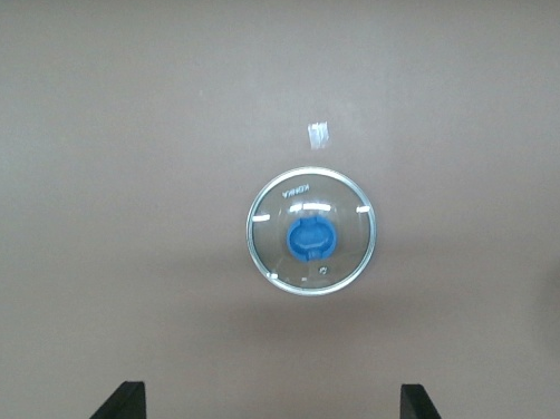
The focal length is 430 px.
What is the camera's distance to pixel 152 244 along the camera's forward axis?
603mm

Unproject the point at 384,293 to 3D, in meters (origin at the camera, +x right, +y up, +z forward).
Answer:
(0.144, -0.116, 0.583)

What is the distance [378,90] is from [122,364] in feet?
1.713

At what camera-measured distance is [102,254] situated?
0.610 m

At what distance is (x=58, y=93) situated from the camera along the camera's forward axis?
596 mm

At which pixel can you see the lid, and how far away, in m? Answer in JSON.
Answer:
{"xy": [310, 232], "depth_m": 0.542}

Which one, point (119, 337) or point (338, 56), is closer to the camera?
point (338, 56)

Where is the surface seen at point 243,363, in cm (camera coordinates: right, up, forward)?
(-5.1, -21.9, 60.7)

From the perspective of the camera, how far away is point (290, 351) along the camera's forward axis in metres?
0.600

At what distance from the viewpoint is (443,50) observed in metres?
0.552

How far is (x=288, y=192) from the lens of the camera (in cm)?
58.1

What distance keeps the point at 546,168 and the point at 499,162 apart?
6.3 centimetres

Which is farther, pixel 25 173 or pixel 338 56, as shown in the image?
pixel 25 173

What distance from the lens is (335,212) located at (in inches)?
22.76

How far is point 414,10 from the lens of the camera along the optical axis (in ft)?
1.808

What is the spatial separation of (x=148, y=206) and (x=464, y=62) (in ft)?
1.502

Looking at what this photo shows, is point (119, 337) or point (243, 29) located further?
point (119, 337)

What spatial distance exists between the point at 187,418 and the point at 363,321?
0.292 meters
